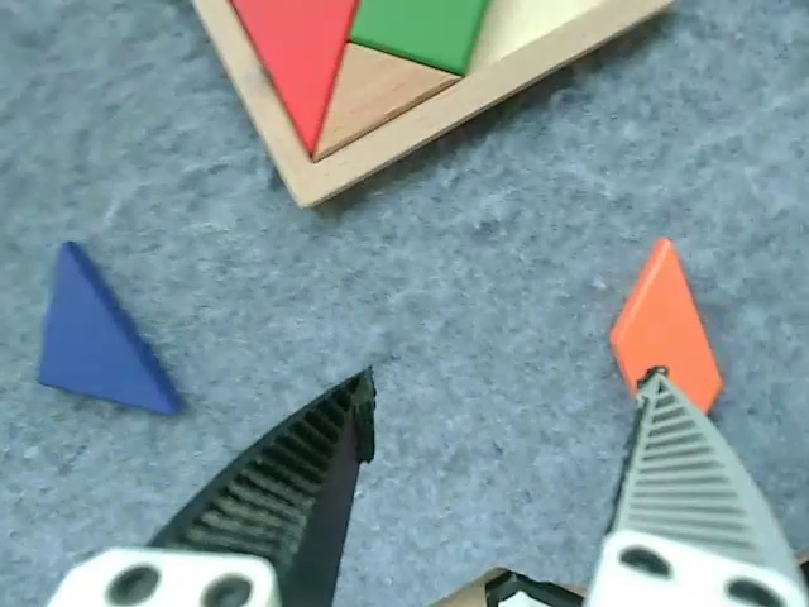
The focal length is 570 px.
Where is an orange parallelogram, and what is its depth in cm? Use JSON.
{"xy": [664, 329], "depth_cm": 17.0}
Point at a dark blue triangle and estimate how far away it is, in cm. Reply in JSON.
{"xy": [95, 343], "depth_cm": 18.2}
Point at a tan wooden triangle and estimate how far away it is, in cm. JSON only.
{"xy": [373, 95], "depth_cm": 16.5}
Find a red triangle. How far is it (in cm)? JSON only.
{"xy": [305, 43], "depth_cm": 16.4}
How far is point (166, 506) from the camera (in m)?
0.20
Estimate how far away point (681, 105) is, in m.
0.17
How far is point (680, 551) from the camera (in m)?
0.07
